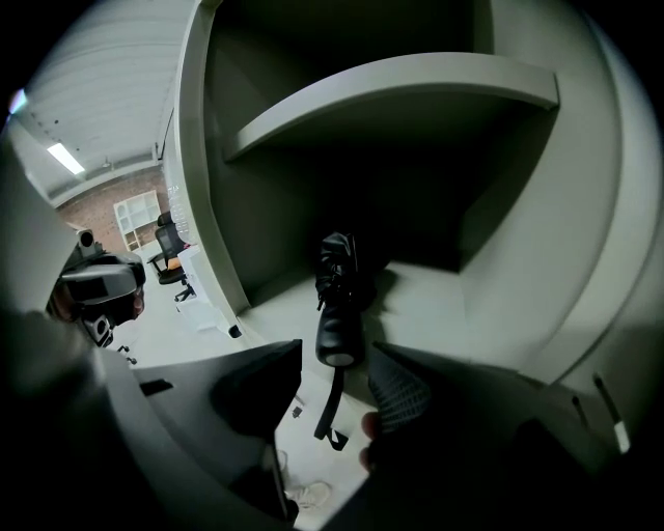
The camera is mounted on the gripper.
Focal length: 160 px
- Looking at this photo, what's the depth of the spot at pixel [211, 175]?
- Estimated at 14.5 centimetres.
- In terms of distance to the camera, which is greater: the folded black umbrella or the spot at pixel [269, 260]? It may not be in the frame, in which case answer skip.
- The spot at pixel [269, 260] is more distant.
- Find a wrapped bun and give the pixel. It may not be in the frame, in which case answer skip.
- skip
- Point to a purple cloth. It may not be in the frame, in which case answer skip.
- skip
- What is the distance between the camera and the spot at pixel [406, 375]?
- I'd say 5.6 centimetres.
